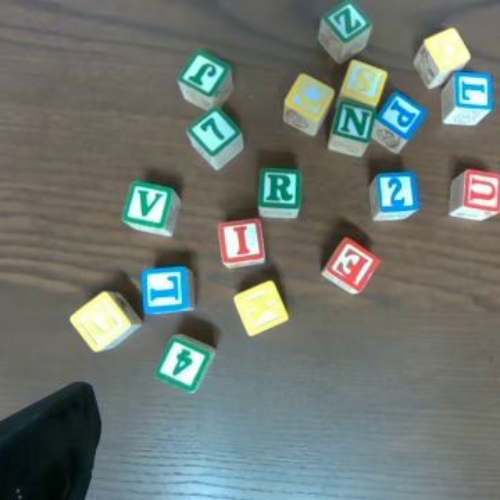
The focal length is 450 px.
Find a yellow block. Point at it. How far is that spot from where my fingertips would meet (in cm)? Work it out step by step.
Where the fingertips would meet: pixel (307, 410), depth ≈ 9.5 cm
Yellow block: pixel (263, 314), depth ≈ 31.5 cm
Ahead = object depth - fingertip depth = 31.5 - 9.5 = 22.0 cm
Right of the fingertips ≈ -3.3 cm
Down from the fingertips ≈ 1.1 cm
Straight-line distance = √(ahead² + right² + down²) = √(22.0² + (-3.3)² + 1.1²) = 22.3 cm
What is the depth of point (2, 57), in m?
0.353
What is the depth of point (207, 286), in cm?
34.2
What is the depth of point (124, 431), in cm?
32.1
